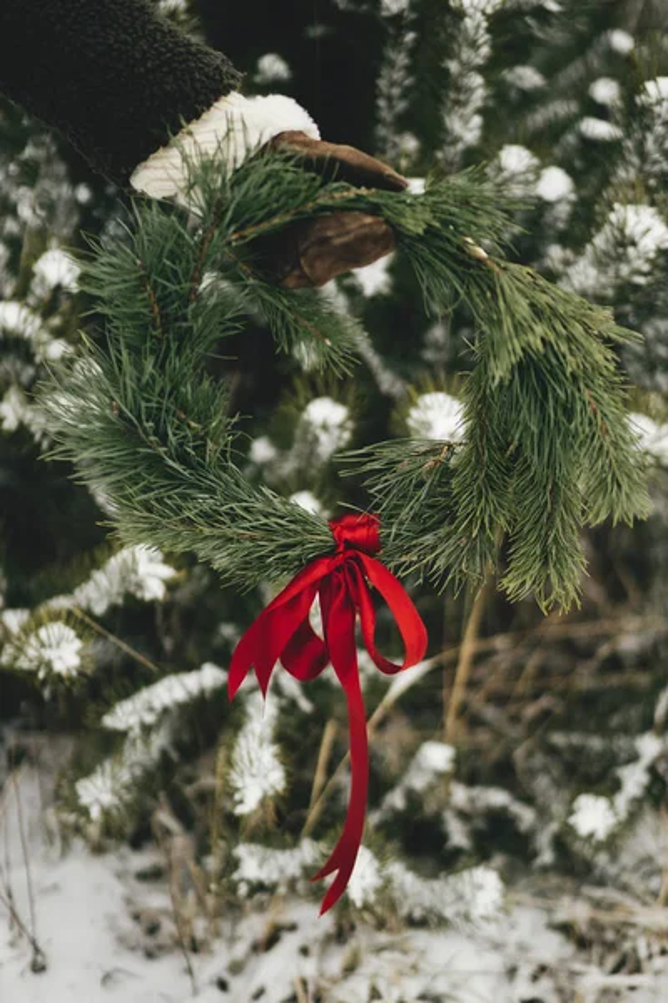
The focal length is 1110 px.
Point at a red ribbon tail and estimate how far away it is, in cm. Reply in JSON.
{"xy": [359, 739], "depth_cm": 74.4}
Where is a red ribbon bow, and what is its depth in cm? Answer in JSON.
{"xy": [334, 649], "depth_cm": 72.3}
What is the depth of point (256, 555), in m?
0.727
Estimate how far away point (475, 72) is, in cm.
108.1
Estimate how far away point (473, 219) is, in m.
0.668
